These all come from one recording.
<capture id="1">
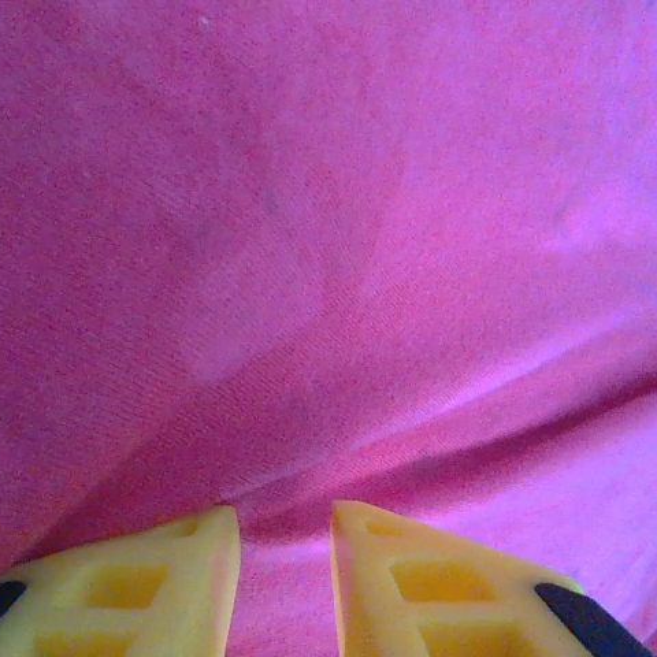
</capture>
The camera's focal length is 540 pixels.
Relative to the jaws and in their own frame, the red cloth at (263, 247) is 2 millimeters left, 49 millimeters up and 7 millimeters forward.
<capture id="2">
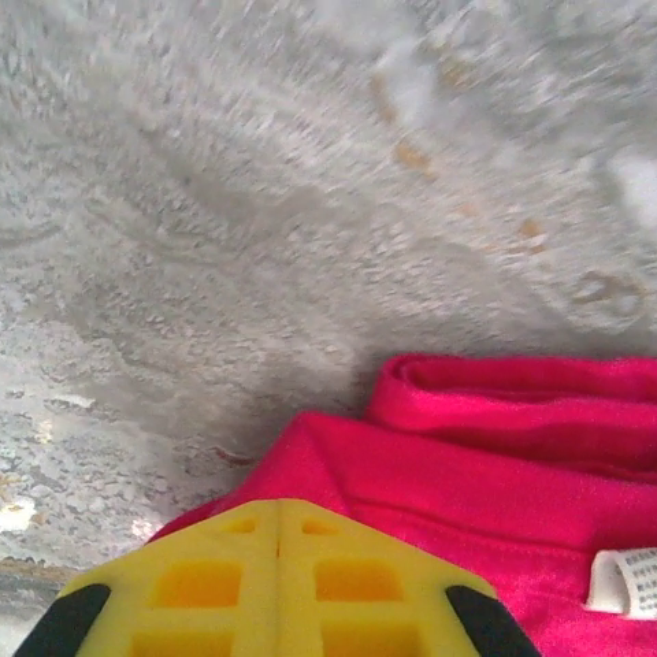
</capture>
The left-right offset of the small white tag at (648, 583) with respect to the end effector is 78 millimeters right.
